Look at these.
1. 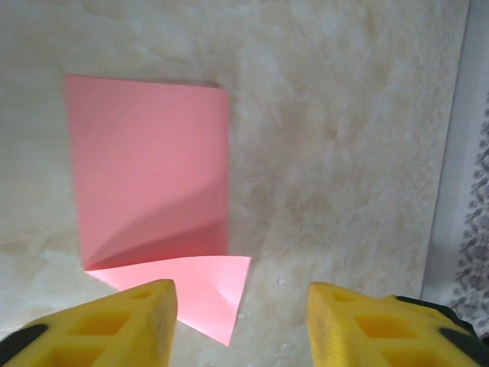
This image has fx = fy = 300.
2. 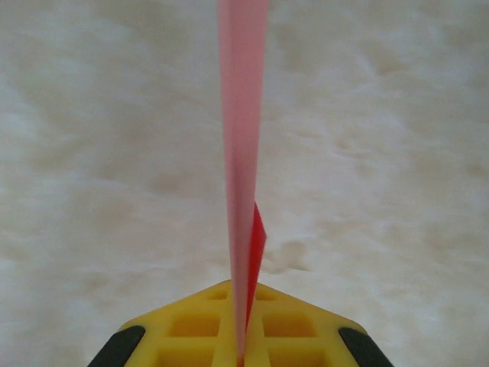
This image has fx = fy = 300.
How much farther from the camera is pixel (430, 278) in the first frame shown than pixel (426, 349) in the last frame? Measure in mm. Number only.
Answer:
347
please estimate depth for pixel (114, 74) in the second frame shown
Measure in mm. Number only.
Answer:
222
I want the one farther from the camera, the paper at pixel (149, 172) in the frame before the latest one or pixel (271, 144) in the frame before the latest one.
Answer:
pixel (271, 144) in the frame before the latest one
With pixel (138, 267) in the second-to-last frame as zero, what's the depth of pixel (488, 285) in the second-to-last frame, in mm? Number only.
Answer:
379
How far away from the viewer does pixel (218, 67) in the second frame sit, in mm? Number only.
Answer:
240
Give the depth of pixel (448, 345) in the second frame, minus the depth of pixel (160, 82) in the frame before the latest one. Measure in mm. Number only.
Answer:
112
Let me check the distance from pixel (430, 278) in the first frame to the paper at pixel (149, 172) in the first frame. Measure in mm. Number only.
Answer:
671
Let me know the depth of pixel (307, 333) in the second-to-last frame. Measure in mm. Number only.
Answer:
324
